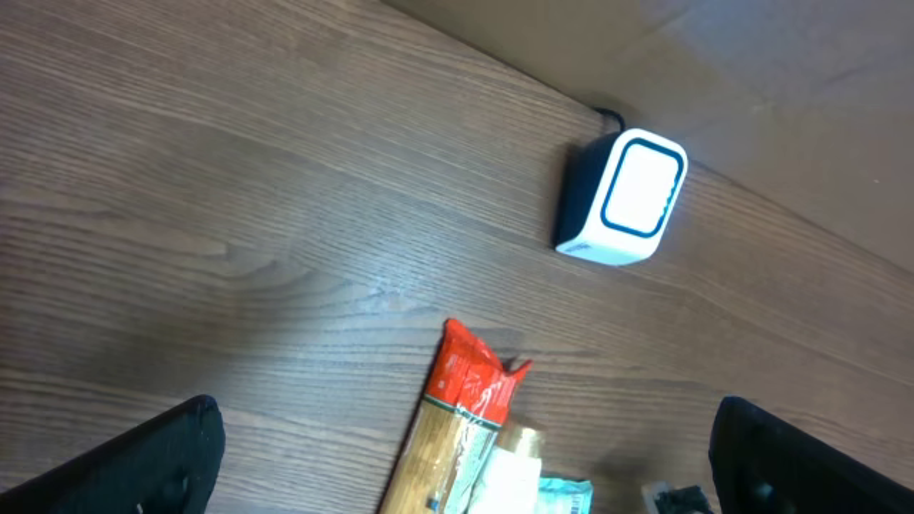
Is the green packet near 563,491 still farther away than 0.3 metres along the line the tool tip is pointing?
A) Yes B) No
B
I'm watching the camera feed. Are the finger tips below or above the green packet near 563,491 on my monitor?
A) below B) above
B
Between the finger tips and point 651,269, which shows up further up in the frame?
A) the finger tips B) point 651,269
B
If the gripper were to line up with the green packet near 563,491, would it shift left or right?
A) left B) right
B
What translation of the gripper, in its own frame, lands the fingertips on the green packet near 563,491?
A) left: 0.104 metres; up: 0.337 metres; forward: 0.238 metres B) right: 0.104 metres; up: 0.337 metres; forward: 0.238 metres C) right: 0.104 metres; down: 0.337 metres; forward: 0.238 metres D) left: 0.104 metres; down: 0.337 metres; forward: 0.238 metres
C
